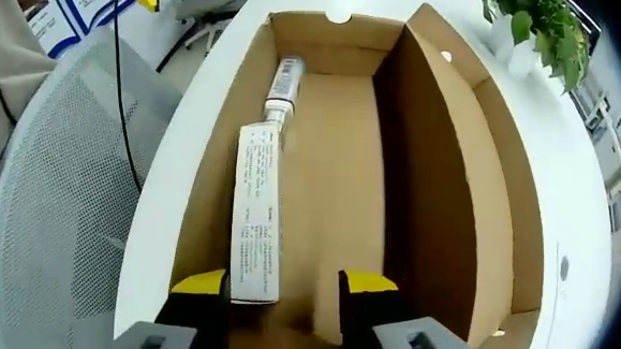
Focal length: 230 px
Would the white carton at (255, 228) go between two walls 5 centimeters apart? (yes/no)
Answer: yes
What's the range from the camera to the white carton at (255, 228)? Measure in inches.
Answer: About 5.0 inches from the camera.
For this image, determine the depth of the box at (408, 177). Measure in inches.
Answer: It's 6.9 inches away.
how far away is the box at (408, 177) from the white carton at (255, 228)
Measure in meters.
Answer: Roughly 0.137 meters in a straight line.
